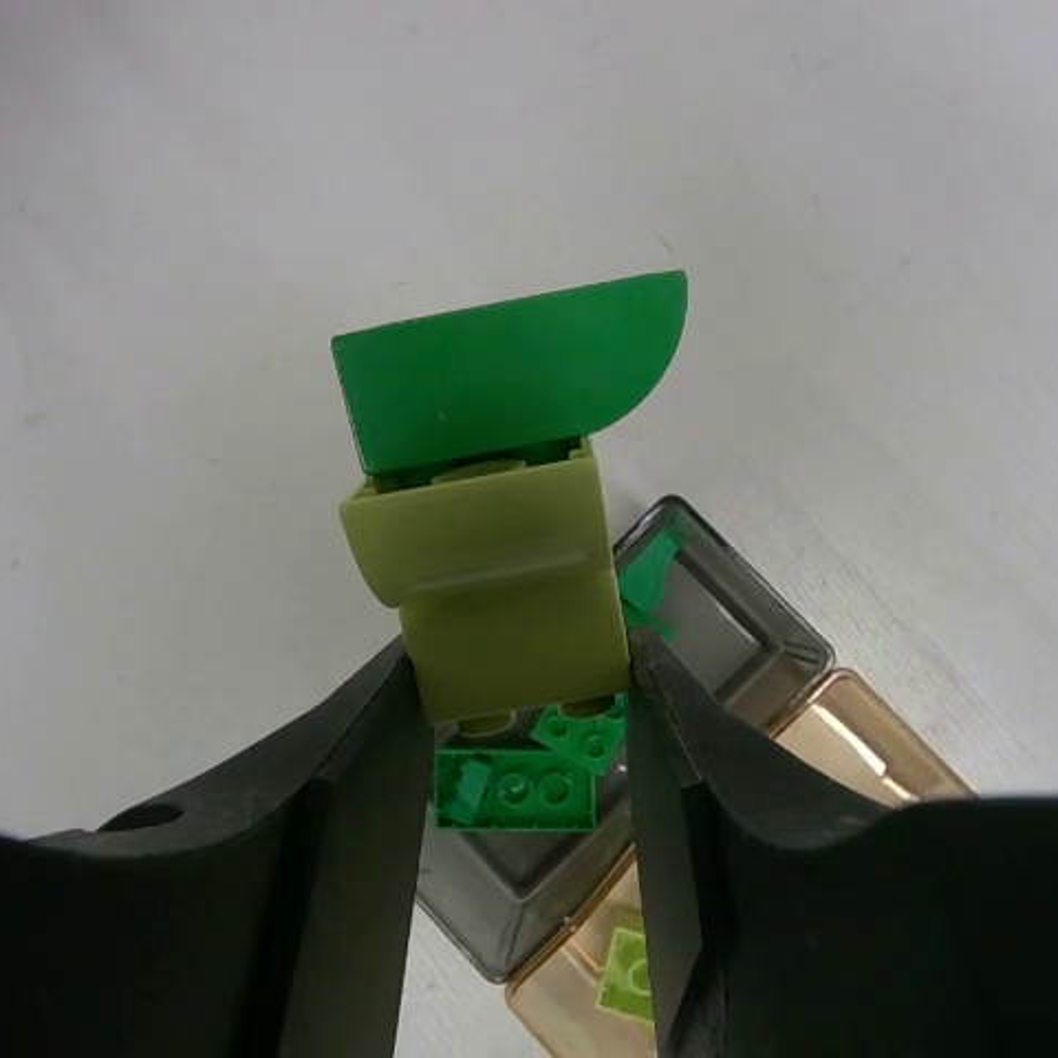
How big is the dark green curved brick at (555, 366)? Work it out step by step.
Real size ≈ 4.6 cm
Edge pixels: (348, 407), (677, 343)
Apparent size = √((677 - 348)² + (407 - 343)²) = 335 px
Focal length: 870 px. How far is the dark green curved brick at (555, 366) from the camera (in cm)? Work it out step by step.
Distance = focal length × real size / apparent size = 870 × 4.6 / 335 = 11.9 cm
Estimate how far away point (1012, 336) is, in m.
0.354
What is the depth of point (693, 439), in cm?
36.0
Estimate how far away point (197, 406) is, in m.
0.377
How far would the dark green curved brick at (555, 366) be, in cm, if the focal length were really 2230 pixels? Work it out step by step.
Distance = focal length × real size / apparent size = 2230 × 4.6 / 335 = 30.6 cm
